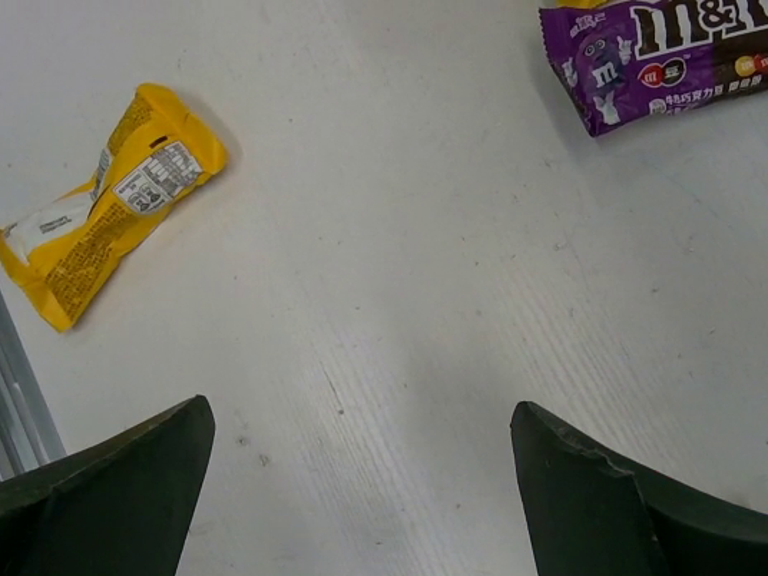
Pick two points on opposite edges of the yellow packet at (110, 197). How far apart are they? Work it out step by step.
Physical size ≈ 12.8 cm
Edges: (21, 287), (193, 114)
Apparent size = √((193 − 21)² + (287 − 114)²) = 244 px
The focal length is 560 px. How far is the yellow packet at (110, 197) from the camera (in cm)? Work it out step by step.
Depth = focal length × physical size ÷ apparent size = 560 × 12.8 ÷ 244 = 29.4 cm
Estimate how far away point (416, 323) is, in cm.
27.4
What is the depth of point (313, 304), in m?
0.285
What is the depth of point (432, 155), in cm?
27.5
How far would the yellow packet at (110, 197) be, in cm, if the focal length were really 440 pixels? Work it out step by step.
Depth = focal length × physical size ÷ apparent size = 440 × 12.8 ÷ 244 = 23.1 cm
